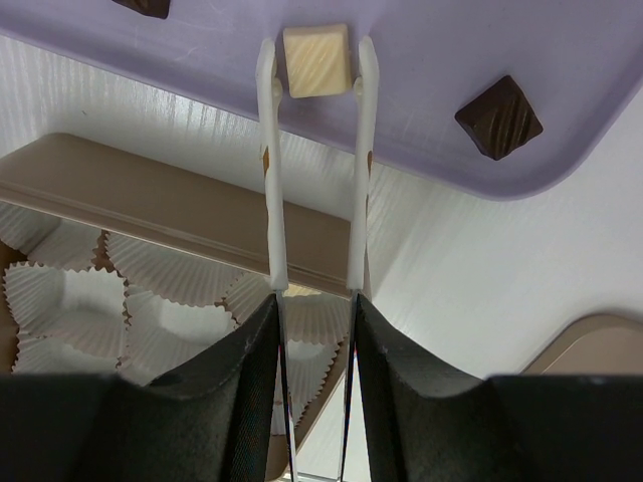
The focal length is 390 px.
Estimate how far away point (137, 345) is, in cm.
23.4
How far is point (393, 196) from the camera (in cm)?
20.5
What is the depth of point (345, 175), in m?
0.199
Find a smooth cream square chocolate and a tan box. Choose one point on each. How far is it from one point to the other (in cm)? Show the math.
Smooth cream square chocolate: pixel (317, 64), depth ≈ 15.6 cm
Tan box: pixel (67, 176), depth ≈ 16.6 cm
Gap in the image plane ≈ 11.5 cm
Depth gap = 16.6 - 15.6 = 1.0 cm
Total distance = √(gap in the image plane² + depth gap²) = √(11.5² + 1.0²) = 11.5 cm
